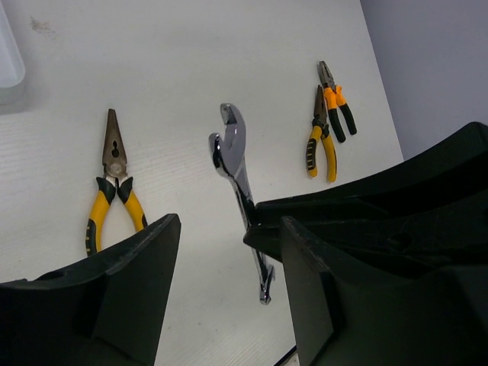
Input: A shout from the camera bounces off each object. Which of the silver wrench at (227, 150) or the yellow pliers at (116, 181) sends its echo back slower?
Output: the yellow pliers
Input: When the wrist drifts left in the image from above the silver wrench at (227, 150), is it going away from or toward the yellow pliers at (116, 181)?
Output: toward
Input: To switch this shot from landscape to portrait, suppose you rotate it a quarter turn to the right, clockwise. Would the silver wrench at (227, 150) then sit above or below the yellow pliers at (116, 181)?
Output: below
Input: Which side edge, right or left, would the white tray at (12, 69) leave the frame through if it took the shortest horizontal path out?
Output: left
